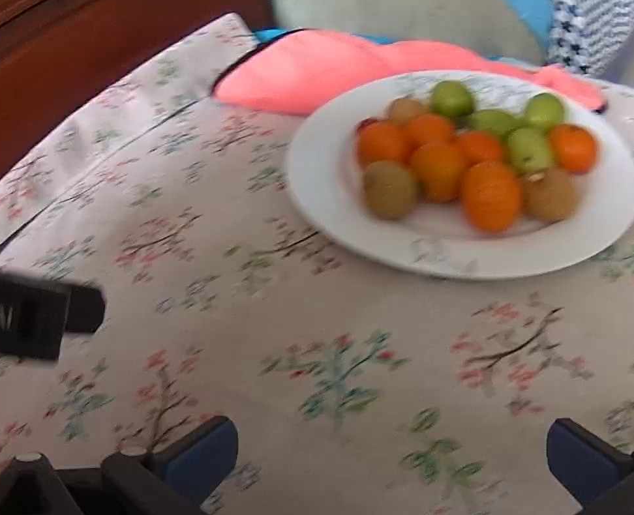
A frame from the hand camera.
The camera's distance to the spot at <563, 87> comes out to 0.308 m.
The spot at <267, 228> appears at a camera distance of 0.266 m.
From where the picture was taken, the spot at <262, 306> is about 0.228 m away.
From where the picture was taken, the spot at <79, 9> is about 0.351 m away.
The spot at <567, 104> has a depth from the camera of 0.289 m.
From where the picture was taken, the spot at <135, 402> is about 0.204 m away.
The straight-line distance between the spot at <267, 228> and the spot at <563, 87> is 0.236 m.
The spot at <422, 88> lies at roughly 0.327 m from the camera.
